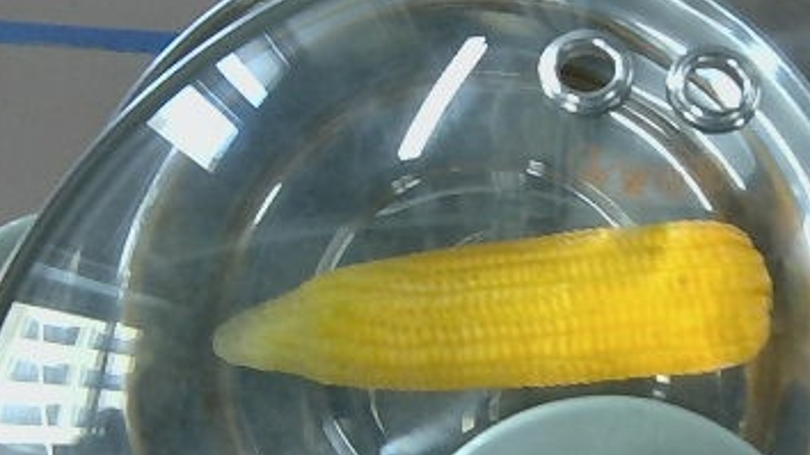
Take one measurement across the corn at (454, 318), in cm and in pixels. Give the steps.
Real size ≈ 13.6 cm
Opposite edges: (213, 341), (769, 289)
Apparent size = √((769 - 213)² + (341 - 289)²) = 558 px
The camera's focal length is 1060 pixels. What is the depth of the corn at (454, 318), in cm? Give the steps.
Distance from the camera = focal length · real size / apparent size = 1060 · 13.6 / 558 = 25.8 cm
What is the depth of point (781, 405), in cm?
28.2
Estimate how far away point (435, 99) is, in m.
0.24
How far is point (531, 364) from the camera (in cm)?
26.1
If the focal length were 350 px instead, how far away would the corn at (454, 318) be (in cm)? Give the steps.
Distance from the camera = focal length · real size / apparent size = 350 · 13.6 / 558 = 8.5 cm
